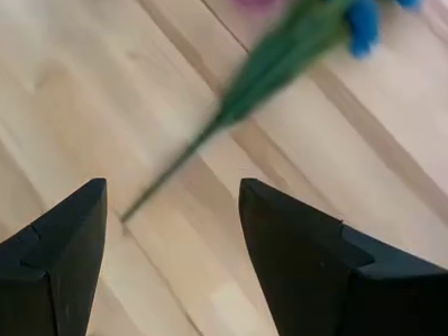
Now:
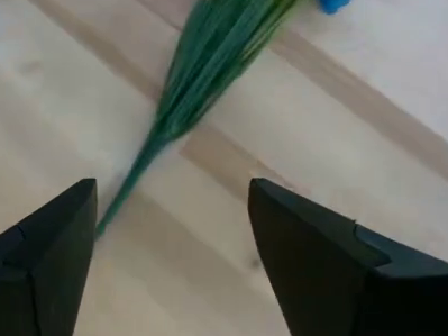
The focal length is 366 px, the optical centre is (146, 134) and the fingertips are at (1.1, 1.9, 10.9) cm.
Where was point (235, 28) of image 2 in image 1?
[287, 57]
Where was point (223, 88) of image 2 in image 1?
[270, 97]
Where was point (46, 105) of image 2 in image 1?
[143, 85]
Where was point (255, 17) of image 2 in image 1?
[303, 50]
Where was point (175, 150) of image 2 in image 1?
[228, 132]
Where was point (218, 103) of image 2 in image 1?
[264, 108]
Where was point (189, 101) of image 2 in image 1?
[244, 102]
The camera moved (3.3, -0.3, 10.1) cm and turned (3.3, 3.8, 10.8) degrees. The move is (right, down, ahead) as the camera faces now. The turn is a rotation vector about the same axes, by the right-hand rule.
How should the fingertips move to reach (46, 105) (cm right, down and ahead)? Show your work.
Same point in image 1: (143, 85)
Lens distortion: small
Without the rotation = (143, 85) rotated by (-3.3, -3.8, -10.8) degrees = (112, 110)
Disparity in x = 112 − 46 = 66 px
Pixels from centre = 112 − 146 = -34 px
Depth = (focal length × move right − pixels from centre × move ahead) / disparity = (366 × 3.3 − (-34) × 10.1) / 66 = (1207.8 − (-343.4)) / 66 = 1551.2 / 66 = 23.5 cm
Right of the camera = (x − centre x) × depth / focal length = (46 − 146) × 23.5 / 366 = -6.4 cm
Down from the camera = (y − centre y) × depth / focal length = (105 − 134) × 23.5 / 366 = -1.9 cm
From the fingertips = (right, down, depth) − fingertips = (-6.4, -1.9, 23.5) − (1.1, 1.9, 10.9) = (-7.5, -3.8, 12.6) cm
Would the fingertips close on that exact spot? no
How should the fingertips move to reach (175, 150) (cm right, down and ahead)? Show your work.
Same point in image 1: (228, 132)
Lens distortion: small
Without the rotation = (228, 132) rotated by (-3.3, -3.8, -10.8) degrees = (203, 140)
Disparity in x = 203 − 175 = 28 px
Pixels from centre = 203 − 146 = 57 px
Depth = (focal length × move right − pixels from centre × move ahead) / disparity = (366 × 3.3 − 57 × 10.1) / 28 = (1207.8 − 575.7) / 28 = 632.1 / 28 = 22.6 cm
Right of the camera = (x − centre x) × depth / focal length = (175 − 146) × 22.6 / 366 = 1.8 cm
Down from the camera = (y − centre y) × depth / focal length = (150 − 134) × 22.6 / 366 = 1.0 cm
From the fingertips = (right, down, depth) − fingertips = (1.8, 1.0, 22.6) − (1.1, 1.9, 10.9) = (0.7, -0.9, 11.7) cm
Would the fingertips close on that exact spot? no
